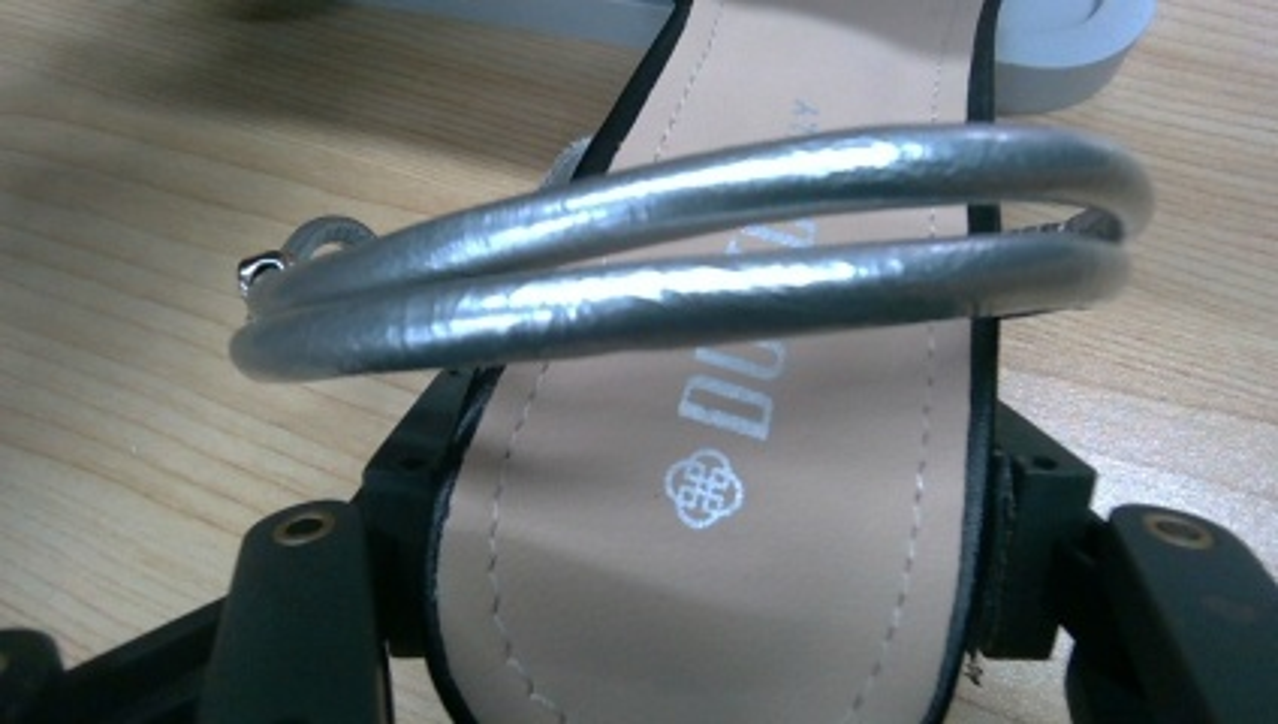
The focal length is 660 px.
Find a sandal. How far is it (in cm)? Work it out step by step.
Position in the image: (724, 499)
Edges: (425, 590), (1134, 168)
Size in pixels = √((1134 − 425)² + (590 − 168)²) = 825 px
Actual size ≈ 6.7 cm
Distance from the camera = focal length × actual size ÷ size in pixels = 660 × 6.7 ÷ 825 = 5.4 cm
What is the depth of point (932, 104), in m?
0.077
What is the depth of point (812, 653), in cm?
5.4
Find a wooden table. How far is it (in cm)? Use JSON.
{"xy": [167, 303], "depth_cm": 14.3}
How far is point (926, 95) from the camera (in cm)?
7.8
